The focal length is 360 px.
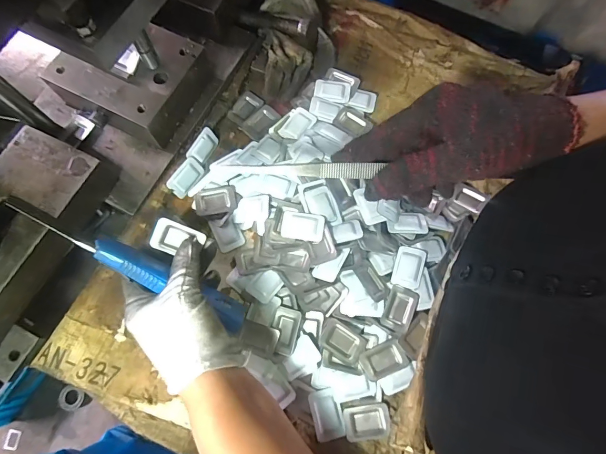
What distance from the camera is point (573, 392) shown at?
0.587ft

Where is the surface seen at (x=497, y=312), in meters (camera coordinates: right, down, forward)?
(0.125, 0.055, 0.230)

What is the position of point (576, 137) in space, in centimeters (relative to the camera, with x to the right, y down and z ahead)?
(20.5, -6.7, 26.8)

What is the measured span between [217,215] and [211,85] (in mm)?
143

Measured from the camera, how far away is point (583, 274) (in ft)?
0.666

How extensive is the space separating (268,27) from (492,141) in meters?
0.278

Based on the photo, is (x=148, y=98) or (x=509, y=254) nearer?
(x=509, y=254)

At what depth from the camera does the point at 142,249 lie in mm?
293

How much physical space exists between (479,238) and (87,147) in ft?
1.237

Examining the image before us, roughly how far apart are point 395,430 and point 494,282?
14.4 cm

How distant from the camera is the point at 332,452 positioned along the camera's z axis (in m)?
0.301

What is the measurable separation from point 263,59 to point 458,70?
0.737ft

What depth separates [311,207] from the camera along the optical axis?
353 millimetres

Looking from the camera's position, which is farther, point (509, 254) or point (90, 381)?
point (90, 381)

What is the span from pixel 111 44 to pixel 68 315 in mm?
230

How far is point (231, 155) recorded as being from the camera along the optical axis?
1.248ft

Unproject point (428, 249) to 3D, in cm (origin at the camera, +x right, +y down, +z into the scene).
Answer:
(12.5, 2.2, 35.5)

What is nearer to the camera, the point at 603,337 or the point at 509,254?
the point at 603,337

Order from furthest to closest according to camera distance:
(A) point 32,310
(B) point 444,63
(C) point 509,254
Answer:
(B) point 444,63 > (A) point 32,310 > (C) point 509,254

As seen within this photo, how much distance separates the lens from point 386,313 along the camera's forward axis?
332mm

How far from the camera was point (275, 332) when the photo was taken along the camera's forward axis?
12.76 inches

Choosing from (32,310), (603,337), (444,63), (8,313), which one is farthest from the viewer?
(444,63)

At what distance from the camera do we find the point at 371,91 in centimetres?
41.5
